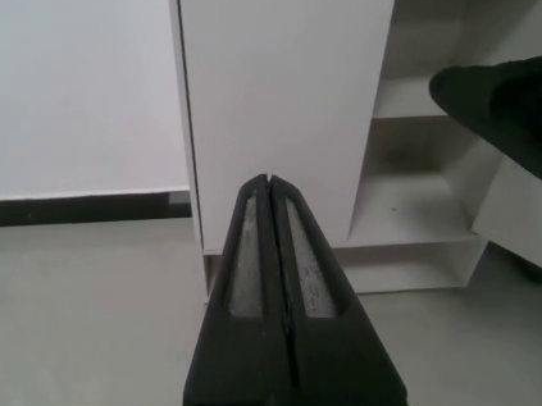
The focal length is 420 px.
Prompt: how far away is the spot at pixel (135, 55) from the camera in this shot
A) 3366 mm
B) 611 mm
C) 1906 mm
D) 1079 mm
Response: B

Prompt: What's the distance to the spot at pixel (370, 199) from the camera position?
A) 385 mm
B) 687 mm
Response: B

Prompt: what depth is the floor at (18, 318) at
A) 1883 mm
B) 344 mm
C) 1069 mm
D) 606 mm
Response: D

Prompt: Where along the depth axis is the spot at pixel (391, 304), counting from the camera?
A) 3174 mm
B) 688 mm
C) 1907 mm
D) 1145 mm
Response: B

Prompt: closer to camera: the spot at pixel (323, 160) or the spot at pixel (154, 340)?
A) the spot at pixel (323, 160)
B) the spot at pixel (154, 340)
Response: A

